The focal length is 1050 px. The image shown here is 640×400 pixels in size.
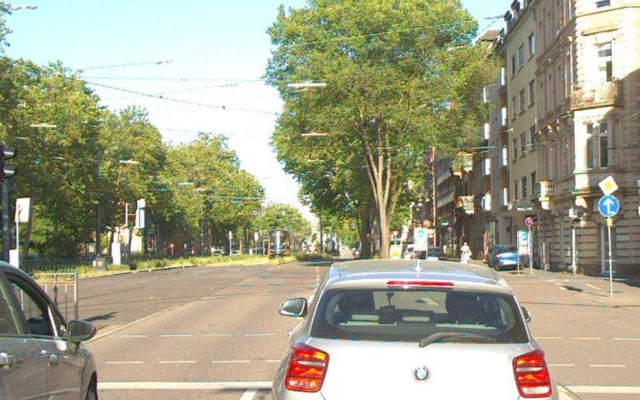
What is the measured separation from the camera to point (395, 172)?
70.1 meters

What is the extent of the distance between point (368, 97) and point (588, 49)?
1019 inches

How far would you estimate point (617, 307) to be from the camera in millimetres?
25923

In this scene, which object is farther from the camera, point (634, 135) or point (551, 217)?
point (551, 217)

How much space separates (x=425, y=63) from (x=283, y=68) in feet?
32.0

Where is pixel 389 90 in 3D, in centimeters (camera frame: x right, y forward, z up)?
(415, 6312, 625)

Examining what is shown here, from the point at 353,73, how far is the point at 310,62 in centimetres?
520

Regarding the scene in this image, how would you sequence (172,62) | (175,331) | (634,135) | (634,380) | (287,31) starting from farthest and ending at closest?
(287,31), (634,135), (172,62), (175,331), (634,380)

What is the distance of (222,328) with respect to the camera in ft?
62.3

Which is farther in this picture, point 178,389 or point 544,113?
point 544,113

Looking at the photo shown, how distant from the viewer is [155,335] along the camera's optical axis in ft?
58.7

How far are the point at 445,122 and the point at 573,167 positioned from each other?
11.7m

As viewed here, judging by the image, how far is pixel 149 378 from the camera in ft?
39.5

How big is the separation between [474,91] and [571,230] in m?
20.6

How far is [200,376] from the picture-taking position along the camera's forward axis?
1217cm

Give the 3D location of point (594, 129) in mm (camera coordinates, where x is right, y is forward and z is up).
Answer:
(13116, 49737, 3229)

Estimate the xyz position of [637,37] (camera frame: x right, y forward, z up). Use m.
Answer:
(15.08, 49.48, 7.39)

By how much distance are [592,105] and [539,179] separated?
47.3 ft

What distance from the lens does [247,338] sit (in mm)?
16966

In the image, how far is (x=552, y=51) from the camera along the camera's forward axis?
193ft

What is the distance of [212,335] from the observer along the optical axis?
17.6 m

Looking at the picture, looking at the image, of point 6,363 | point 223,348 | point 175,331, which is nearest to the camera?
point 6,363

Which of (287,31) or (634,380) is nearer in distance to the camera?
(634,380)
